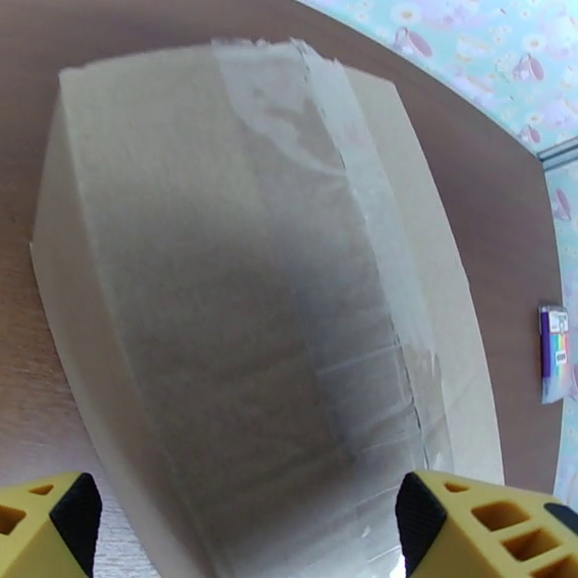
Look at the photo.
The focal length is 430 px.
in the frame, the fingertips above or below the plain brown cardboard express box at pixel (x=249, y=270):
Below.
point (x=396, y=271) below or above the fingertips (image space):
Above.
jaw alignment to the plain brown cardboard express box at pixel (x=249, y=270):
0 centimetres left, 4 centimetres up.
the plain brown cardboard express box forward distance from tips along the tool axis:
4 centimetres.
